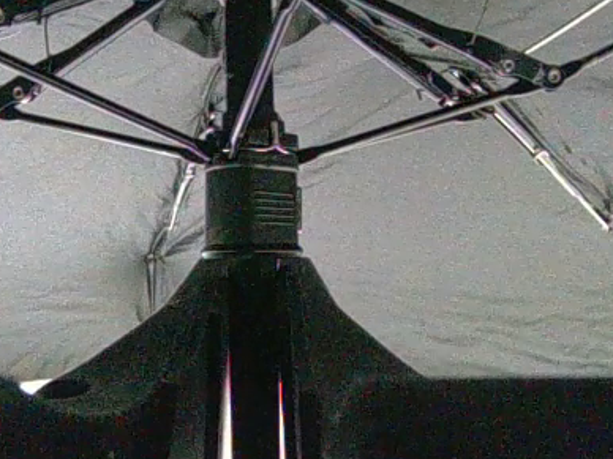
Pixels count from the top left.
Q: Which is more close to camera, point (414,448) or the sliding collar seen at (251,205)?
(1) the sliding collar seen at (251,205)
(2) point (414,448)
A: 2
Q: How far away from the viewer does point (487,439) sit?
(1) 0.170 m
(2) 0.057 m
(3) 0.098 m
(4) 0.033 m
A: 4
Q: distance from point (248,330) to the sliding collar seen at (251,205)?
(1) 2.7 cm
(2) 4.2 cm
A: 1
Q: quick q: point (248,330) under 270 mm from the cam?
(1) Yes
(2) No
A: 1
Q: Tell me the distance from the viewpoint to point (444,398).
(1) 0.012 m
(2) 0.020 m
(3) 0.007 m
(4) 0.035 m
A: 4
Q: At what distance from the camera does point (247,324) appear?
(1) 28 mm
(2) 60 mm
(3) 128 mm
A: 3
